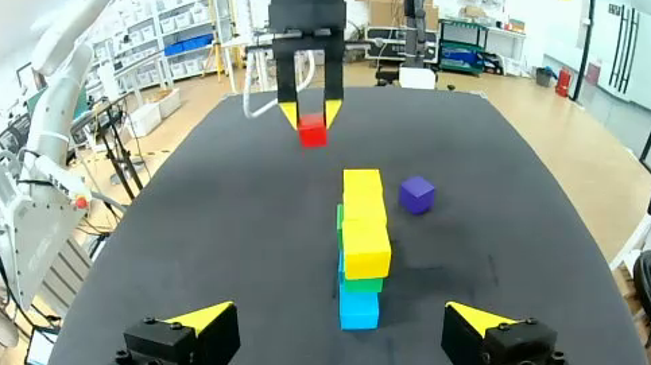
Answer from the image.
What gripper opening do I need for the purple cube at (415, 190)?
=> The real width of the purple cube at (415, 190) is roughly 1.6 inches.
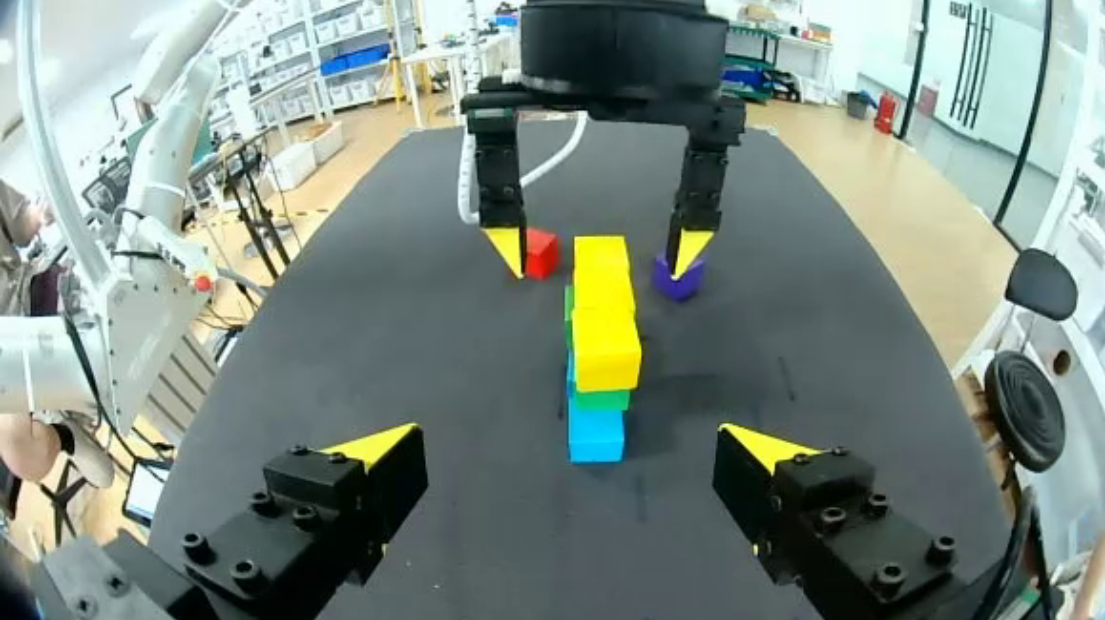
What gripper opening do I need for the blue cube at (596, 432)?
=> The real width of the blue cube at (596, 432) is roughly 1.2 inches.
